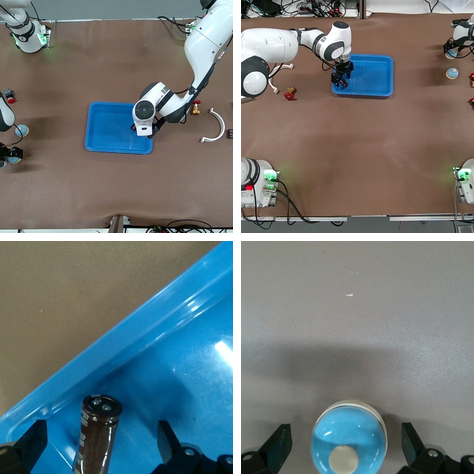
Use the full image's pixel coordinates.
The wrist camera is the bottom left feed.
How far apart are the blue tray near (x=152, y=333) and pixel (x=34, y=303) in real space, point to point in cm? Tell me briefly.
9.8 centimetres or so.
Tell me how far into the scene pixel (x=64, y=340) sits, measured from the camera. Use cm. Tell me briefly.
Its depth is about 14.9 centimetres.
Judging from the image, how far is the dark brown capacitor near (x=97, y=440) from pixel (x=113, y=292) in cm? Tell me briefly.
Best guess: 10.4 centimetres.
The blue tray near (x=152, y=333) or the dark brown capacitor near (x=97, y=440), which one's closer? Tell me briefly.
The blue tray, it seems.
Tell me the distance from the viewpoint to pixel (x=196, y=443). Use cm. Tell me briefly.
Estimated at 14.2 centimetres.
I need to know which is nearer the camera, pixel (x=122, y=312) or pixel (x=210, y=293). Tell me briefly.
Pretty sure it's pixel (x=210, y=293).
